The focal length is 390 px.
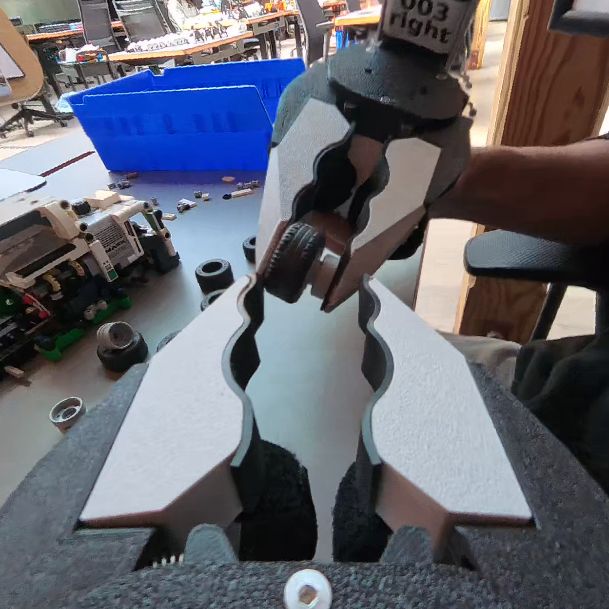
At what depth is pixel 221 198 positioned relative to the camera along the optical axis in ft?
1.585

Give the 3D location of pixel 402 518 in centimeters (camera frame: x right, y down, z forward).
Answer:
(1.8, 3.8, 6.8)

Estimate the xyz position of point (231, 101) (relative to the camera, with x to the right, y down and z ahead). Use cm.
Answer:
(-8.8, -24.6, 49.2)

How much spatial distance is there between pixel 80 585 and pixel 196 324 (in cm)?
6.5

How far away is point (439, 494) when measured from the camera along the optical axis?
2.50 inches

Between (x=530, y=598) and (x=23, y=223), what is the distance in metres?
0.316

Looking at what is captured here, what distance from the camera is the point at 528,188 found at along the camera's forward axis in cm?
32.7

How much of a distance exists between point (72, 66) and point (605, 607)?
343.9 centimetres

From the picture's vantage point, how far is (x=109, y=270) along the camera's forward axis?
304 mm

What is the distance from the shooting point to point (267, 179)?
0.172 meters

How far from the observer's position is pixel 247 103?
0.489 m

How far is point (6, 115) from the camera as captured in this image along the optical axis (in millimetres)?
4704

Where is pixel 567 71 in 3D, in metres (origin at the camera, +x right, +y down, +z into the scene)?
(0.447, -0.393, 0.675)

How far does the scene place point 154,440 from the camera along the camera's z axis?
2.93 inches

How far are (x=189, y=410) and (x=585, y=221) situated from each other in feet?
1.267

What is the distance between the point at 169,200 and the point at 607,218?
0.461 m

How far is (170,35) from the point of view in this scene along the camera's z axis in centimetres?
336.4

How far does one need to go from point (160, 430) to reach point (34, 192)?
0.641 metres
